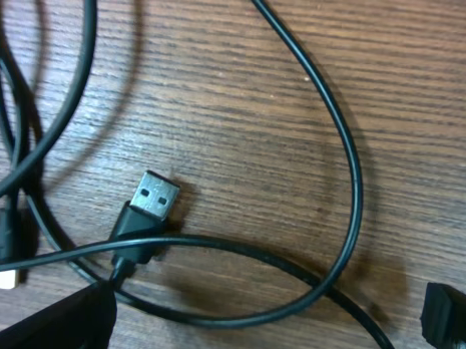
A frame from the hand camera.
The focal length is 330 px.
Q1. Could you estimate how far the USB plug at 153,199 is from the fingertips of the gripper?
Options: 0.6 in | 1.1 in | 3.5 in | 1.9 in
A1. 1.9 in

